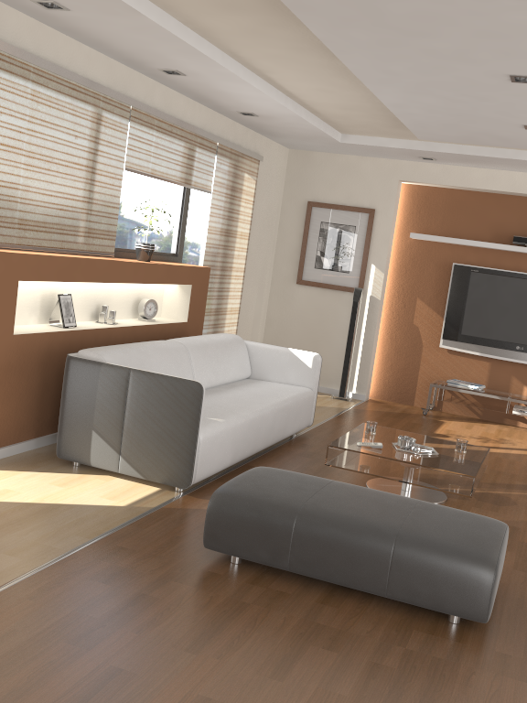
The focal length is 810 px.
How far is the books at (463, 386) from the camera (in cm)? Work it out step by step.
Opposite edges: (446, 382), (485, 389)
Real size ~ 39.5 cm
Size in the image = sqrt((485 - 446)**2 + (389 - 382)**2) = 40 px
Depth = focal length * real size / size in the image = 810 * 39.5 / 40 = 799.9 cm
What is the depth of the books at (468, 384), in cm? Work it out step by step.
Opposite edges: (446, 381), (485, 388)
Real size ~ 39.5 cm
Size in the image = sqrt((485 - 446)**2 + (388 - 381)**2) = 40 px
Depth = focal length * real size / size in the image = 810 * 39.5 / 40 = 799.9 cm
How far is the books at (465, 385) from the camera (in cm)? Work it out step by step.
Opposite edges: (446, 381), (485, 388)
Real size ~ 39.9 cm
Size in the image = sqrt((485 - 446)**2 + (388 - 381)**2) = 40 px
Depth = focal length * real size / size in the image = 810 * 39.9 / 40 = 808.0 cm
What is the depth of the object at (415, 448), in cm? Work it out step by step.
Opposite edges: (392, 443), (438, 453)
Real size ~ 30.0 cm
Size in the image = sqrt((438 - 392)**2 + (453 - 443)**2) = 47 px
Depth = focal length * real size / size in the image = 810 * 30.0 / 47 = 517.0 cm
